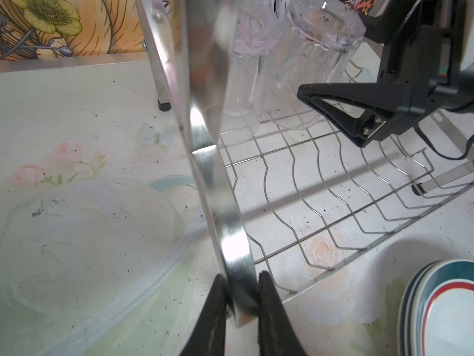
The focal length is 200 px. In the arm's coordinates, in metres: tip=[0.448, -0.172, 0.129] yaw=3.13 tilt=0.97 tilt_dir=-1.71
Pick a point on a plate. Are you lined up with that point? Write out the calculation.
Plate: pixel (472, 310)
Spot straight below the gripper: (241, 286)
Offset right in the picture ≈ 0.278 m
Offset up in the picture ≈ -0.024 m
Picture right, in the arm's axes = (cos(yaw), sin(yaw)) = (cos(3.13), sin(3.13)) = (-1.000, 0.012)
Picture up, in the arm's axes = (-sin(yaw), cos(yaw)) = (-0.012, -1.000)
Move = offset right * picture right + offset up * picture up = 0.278 * (-1.000, 0.012) + (-0.024) * (-0.012, -1.000) = (-0.278, 0.027) m
Goal = tip + move = (0.448, -0.172) + (-0.278, 0.027) = (0.170, -0.145) m
Distance to move = sqrt((-0.278)^2 + 0.027^2) = 0.279 m
Lined up (within 0.02 m)? 0.279 >= 0.02, so no
